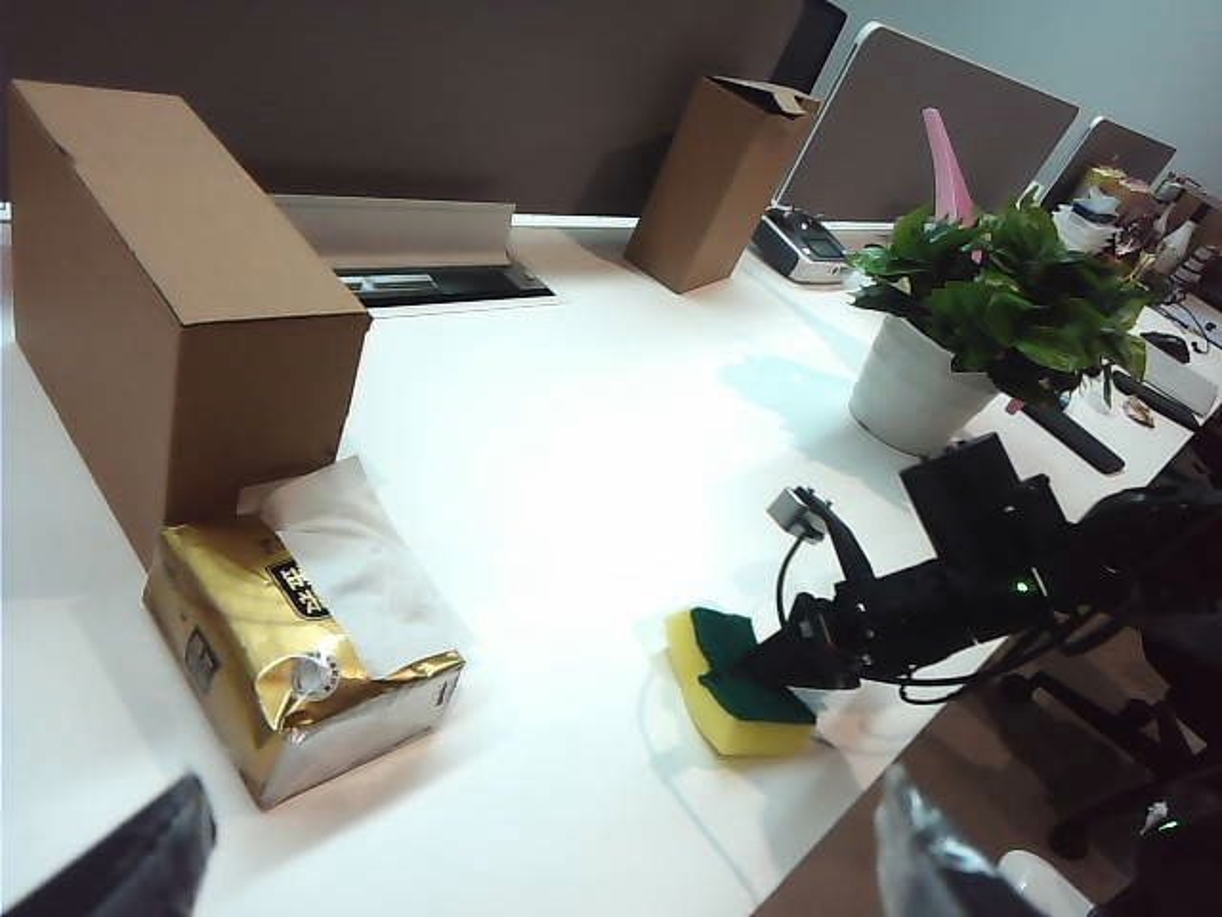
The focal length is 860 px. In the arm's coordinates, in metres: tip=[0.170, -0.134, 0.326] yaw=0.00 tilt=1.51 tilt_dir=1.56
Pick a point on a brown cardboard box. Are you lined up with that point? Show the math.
Brown cardboard box: pixel (188, 335)
Where the gripper would land if it went straight down: below the picture
Gap right in the picture ≈ -0.151 m
Gap up in the picture ≈ 0.284 m
Picture right, in the arm's axes = (cos(yaw), sin(yaw)) = (cos(0.00), sin(0.00)) = (1.000, 0.000)
Picture up, in the arm's axes = (-sin(yaw), cos(yaw)) = (0.000, 1.000)
Move = gap right × picture right + gap up × picture up = -0.151 × (1.000, 0.000) + 0.284 × (0.000, 1.000) = (-0.151, 0.284) m
Goal = tip + move = (0.170, -0.134) + (-0.151, 0.284) = (0.019, 0.150) m
Distance to move = √((-0.151)² + 0.284²) = 0.322 m
Lined up (within 0.02 m)? 0.322 ≥ 0.02, so no
